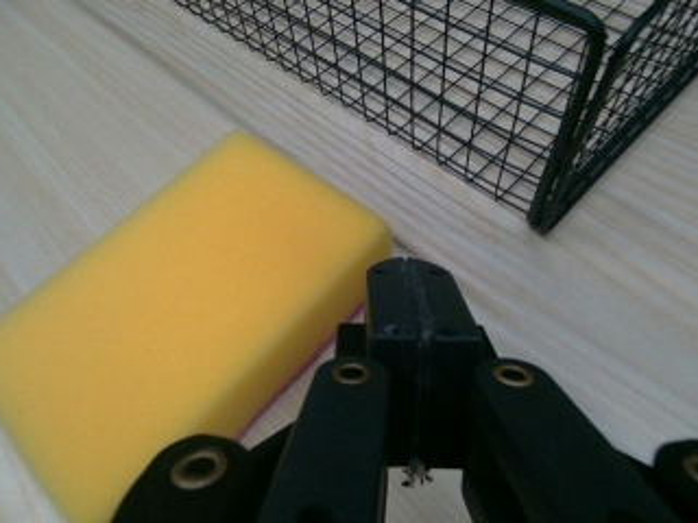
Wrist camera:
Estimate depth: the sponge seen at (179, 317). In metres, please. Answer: ~0.132 m
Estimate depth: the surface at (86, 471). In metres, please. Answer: ~0.113 m
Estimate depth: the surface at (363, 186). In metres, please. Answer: ~0.184 m
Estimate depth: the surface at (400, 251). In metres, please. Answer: ~0.168 m
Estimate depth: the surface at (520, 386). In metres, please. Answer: ~0.065 m
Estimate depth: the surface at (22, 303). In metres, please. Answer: ~0.140 m
